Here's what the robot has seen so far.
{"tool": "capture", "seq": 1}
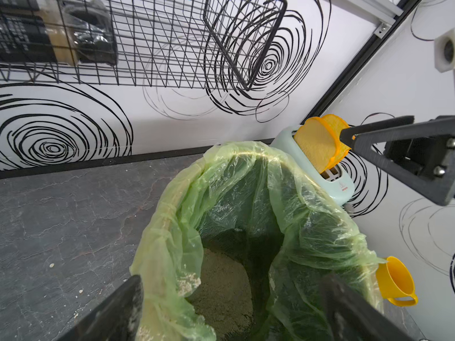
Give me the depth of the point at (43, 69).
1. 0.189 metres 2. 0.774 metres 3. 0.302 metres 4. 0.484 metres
3.
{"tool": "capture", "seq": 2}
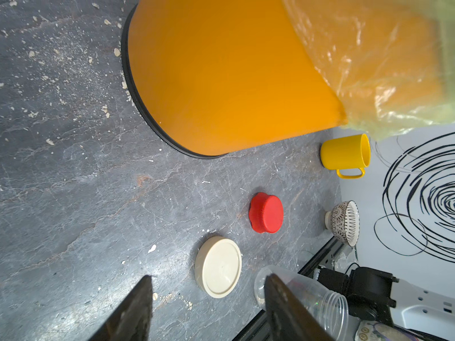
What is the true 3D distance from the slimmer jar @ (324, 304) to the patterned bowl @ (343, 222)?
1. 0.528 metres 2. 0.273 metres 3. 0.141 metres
2.
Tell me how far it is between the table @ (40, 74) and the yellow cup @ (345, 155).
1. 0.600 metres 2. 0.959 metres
1.
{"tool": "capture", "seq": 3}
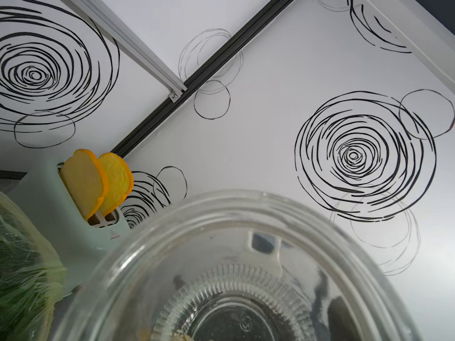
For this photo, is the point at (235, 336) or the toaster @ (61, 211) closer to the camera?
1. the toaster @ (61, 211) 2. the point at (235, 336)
2.
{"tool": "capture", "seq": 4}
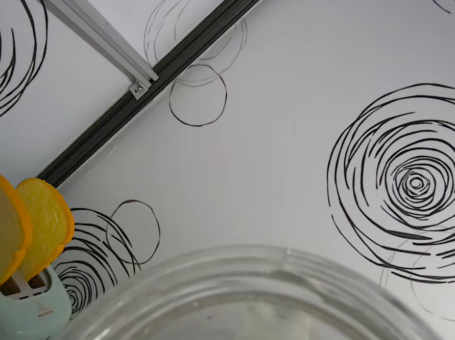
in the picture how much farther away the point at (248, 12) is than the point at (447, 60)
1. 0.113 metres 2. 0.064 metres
1.
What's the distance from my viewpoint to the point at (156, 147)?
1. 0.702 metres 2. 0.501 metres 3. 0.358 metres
1.
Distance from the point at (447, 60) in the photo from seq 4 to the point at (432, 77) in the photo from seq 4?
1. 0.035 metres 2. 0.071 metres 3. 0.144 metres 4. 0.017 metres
1.
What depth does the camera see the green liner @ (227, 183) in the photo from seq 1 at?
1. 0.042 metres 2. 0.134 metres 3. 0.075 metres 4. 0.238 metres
4.
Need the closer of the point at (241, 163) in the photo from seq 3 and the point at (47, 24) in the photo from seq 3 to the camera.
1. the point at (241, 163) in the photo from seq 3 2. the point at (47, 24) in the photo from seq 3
2.
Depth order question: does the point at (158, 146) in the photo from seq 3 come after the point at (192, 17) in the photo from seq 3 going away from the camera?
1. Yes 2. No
1.
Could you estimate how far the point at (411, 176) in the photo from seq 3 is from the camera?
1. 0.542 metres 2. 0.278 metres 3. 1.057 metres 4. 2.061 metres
1.
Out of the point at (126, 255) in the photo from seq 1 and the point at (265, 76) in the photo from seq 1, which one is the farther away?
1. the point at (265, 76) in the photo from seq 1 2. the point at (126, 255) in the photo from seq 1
1.
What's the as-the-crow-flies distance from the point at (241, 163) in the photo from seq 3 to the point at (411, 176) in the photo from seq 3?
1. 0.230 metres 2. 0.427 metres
2.
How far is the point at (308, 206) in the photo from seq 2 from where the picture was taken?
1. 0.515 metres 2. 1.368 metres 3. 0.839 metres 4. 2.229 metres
1.
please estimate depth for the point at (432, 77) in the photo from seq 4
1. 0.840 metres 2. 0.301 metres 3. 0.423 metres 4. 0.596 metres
4.
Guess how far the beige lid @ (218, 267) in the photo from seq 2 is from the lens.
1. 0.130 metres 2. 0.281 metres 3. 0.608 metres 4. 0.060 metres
2.
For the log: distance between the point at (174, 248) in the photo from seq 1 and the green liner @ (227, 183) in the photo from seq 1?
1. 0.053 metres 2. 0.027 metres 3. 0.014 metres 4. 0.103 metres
4.
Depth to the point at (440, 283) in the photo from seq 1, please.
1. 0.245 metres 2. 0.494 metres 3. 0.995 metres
2.
